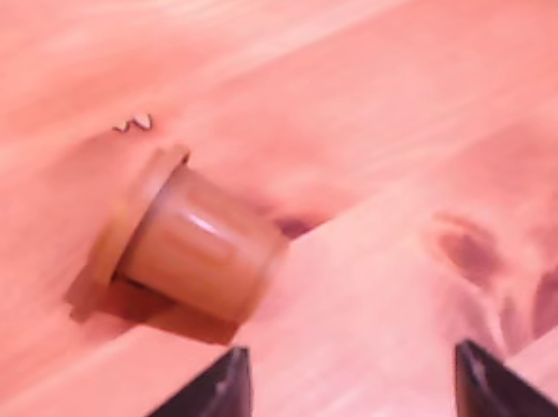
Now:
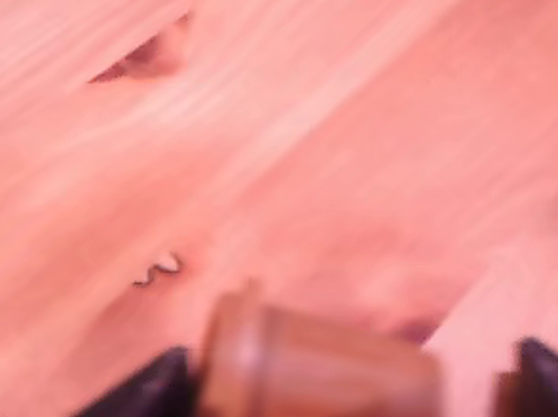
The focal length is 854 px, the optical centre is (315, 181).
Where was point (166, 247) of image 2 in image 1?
[144, 109]
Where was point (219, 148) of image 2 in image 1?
[207, 47]
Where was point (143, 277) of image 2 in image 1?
[121, 126]
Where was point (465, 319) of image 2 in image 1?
[344, 223]
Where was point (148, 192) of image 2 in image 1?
[144, 64]
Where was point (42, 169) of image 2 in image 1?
[69, 23]
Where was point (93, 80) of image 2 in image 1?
out of view
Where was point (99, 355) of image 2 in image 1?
[73, 169]
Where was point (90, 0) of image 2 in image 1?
out of view
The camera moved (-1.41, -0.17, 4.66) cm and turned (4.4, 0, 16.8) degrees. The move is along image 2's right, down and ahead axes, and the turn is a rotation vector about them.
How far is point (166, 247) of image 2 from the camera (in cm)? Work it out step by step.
In image 1: (144, 109)
Lens distortion: small
Without the rotation = (144, 109) rotated by (-4.4, 0, -16.8) degrees = (140, 226)
Parallax in x = 140 − 166 = -26 px
Pixels from centre = 140 − 315 = -175 px
Depth = (focal length × move right − pixels from centre × move ahead) ÷ parallax = (854 × (-1.41) − (-175) × 4.66) ÷ (-26) = (-1204.14 − (-815.5)) ÷ (-26) = -388.64 ÷ (-26) = 14.9 cm
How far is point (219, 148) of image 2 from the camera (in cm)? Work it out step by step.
In image 1: (207, 47)
Lens distortion: small
Without the rotation = (207, 47) rotated by (-4.4, 0, -16.8) degrees = (183, 149)
Parallax in x = 183 − 219 = -36 px
Pixels from centre = 183 − 315 = -132 px
Depth = (focal length × move right − pixels from centre × move ahead) ÷ parallax = (854 × (-1.41) − (-132) × 4.66) ÷ (-36) = (-1204.14 − (-615.12)) ÷ (-36) = -589.02 ÷ (-36) = 16.4 cm
